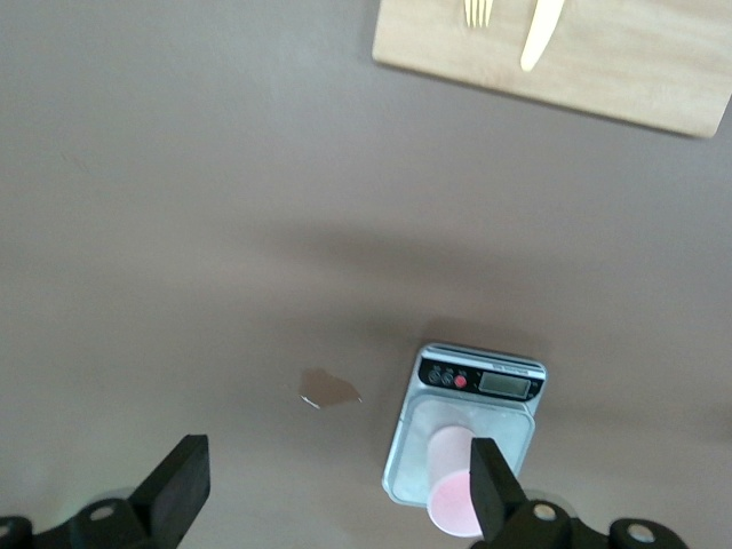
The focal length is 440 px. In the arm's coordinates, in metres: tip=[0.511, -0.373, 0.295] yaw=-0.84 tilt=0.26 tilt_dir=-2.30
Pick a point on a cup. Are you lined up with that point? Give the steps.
Cup: at (451, 509)
Where the gripper would land: (349, 241)
Gap right in the image ≈ 0.088 m
Gap up in the image ≈ -0.230 m
Image right, in the arm's axes = (cos(yaw), sin(yaw)) = (cos(-0.84), sin(-0.84)) = (0.667, -0.745)
Image up, in the arm's axes = (-sin(yaw), cos(yaw)) = (0.745, 0.667)
Move = gap right * image right + gap up * image up = 0.088 * (0.667, -0.745) + (-0.230) * (0.745, 0.667) = (-0.113, -0.219) m
New position = tip + move = (0.511, -0.373) + (-0.113, -0.219) = (0.398, -0.592) m
Distance to move = sqrt((-0.113)^2 + (-0.219)^2) = 0.246 m
Lined up (within 0.02 m)? 0.246 >= 0.02, so no
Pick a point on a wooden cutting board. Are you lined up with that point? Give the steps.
Wooden cutting board: at (638, 62)
Where the gripper would land: (349, 241)
Gap right in the image ≈ 0.264 m
Gap up in the image ≈ 0.160 m
Image right, in the arm's axes = (cos(yaw), sin(yaw)) = (cos(-0.84), sin(-0.84)) = (0.667, -0.745)
Image up, in the arm's axes = (-sin(yaw), cos(yaw)) = (0.745, 0.667)
Move = gap right * image right + gap up * image up = 0.264 * (0.667, -0.745) + 0.160 * (0.745, 0.667) = (0.295, -0.090) m
New position = tip + move = (0.511, -0.373) + (0.295, -0.090) = (0.806, -0.463) m
Distance to move = sqrt(0.295^2 + (-0.090)^2) = 0.308 m
Lined up (within 0.02 m)? 0.308 >= 0.02, so no
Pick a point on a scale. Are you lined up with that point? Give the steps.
Scale: at (486, 394)
Where the gripper would land: (349, 241)
Gap right in the image ≈ 0.143 m
Gap up in the image ≈ -0.169 m
Image right, in the arm's axes = (cos(yaw), sin(yaw)) = (cos(-0.84), sin(-0.84)) = (0.667, -0.745)
Image up, in the arm's axes = (-sin(yaw), cos(yaw)) = (0.745, 0.667)
Move = gap right * image right + gap up * image up = 0.143 * (0.667, -0.745) + (-0.169) * (0.745, 0.667) = (-0.031, -0.219) m
New position = tip + move = (0.511, -0.373) + (-0.031, -0.219) = (0.480, -0.592) m
Distance to move = sqrt((-0.031)^2 + (-0.219)^2) = 0.221 m
Lined up (within 0.02 m)? 0.221 >= 0.02, so no
